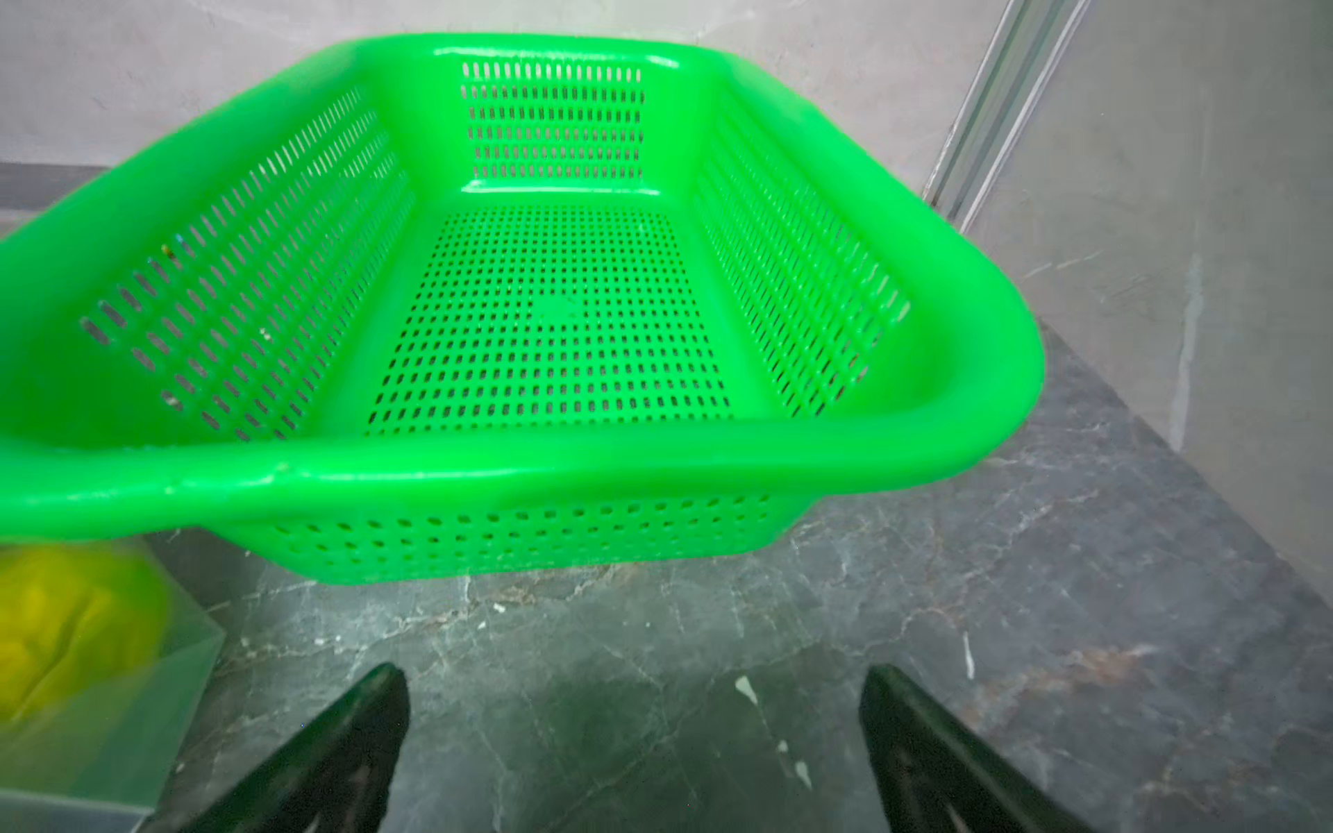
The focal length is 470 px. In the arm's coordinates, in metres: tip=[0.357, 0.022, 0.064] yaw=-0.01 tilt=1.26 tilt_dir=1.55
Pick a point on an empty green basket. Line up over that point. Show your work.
Empty green basket: pixel (549, 469)
Going straight down, the gripper lands at: (633, 755)
Offset right in the image ≈ -0.020 m
Offset up in the image ≈ 0.024 m
Image right, in the arm's axes = (cos(yaw), sin(yaw)) = (cos(-0.01), sin(-0.01)) = (1.000, -0.010)
Image up, in the arm's axes = (-sin(yaw), cos(yaw)) = (0.010, 1.000)
Move = offset right * image right + offset up * image up = -0.020 * (1.000, -0.010) + 0.024 * (0.010, 1.000) = (-0.020, 0.024) m
New position = tip + move = (0.357, 0.022) + (-0.020, 0.024) = (0.337, 0.046) m
Distance to move = sqrt((-0.020)^2 + 0.024^2) = 0.031 m
Lined up before the move (within 0.02 m)? 0.031 >= 0.02, so no
